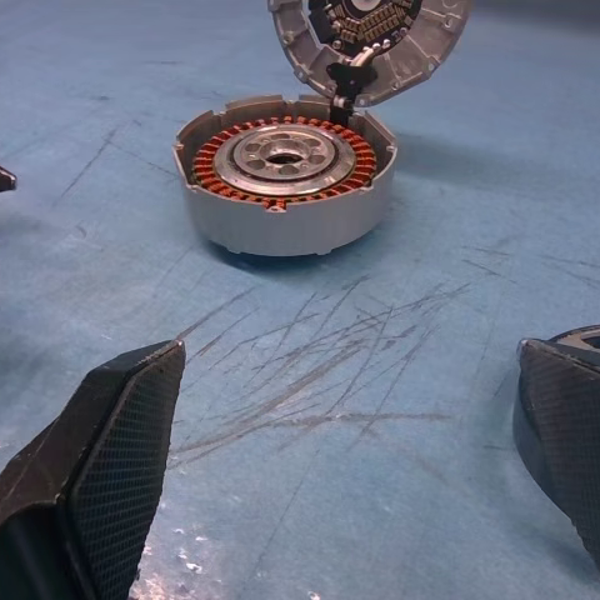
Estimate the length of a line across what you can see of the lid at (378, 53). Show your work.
Actual size ~ 7.4 cm
Endpoints: (285, 53), (449, 53)
Size in the image = 449 - 285 = 164 px
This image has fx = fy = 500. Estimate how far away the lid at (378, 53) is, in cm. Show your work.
Depth = focal length * actual size / size in the image = 500 * 7.4 / 164 = 22.6 cm
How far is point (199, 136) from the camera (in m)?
0.221
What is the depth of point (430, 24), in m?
0.206
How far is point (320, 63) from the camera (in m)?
0.227
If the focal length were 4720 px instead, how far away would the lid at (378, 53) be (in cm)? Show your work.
Depth = focal length * actual size / size in the image = 4720 * 7.4 / 164 = 213.0 cm
